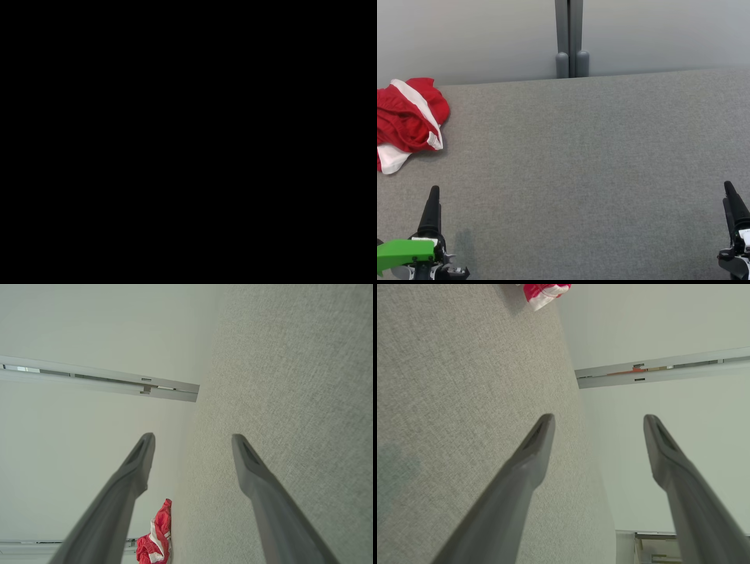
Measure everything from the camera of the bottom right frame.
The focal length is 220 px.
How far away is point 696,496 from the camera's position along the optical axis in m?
0.064

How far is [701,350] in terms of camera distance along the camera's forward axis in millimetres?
599

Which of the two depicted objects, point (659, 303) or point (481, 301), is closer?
point (481, 301)

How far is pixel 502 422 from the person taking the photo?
217 mm

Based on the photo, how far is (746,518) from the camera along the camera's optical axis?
96.7cm

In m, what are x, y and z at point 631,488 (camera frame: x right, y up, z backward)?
(0.338, -0.317, -1.057)

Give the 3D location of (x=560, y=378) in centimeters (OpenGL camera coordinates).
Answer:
(-0.3, 7.5, -35.3)

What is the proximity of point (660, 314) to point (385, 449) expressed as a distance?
67.0cm

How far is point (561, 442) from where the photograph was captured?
332 mm

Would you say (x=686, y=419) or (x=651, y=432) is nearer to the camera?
(x=651, y=432)

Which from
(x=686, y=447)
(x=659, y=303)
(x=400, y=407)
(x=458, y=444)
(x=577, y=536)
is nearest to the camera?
(x=400, y=407)

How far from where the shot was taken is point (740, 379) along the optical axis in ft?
2.018

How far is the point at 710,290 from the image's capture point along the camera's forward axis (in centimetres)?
50.4

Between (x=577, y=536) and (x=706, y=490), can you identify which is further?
(x=577, y=536)

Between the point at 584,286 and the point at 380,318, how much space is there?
593 mm

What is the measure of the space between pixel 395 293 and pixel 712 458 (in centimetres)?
100.7

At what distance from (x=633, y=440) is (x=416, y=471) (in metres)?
0.823

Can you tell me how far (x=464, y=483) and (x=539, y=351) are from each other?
0.184 meters

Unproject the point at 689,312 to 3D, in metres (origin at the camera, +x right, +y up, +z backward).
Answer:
(0.356, 0.314, -0.551)

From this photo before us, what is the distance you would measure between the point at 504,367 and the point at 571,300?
51.4 centimetres

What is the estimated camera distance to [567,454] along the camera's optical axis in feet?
1.160

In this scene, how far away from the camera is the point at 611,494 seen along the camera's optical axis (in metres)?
1.119

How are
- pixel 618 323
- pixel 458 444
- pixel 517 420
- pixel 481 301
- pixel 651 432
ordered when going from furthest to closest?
1. pixel 618 323
2. pixel 517 420
3. pixel 481 301
4. pixel 458 444
5. pixel 651 432
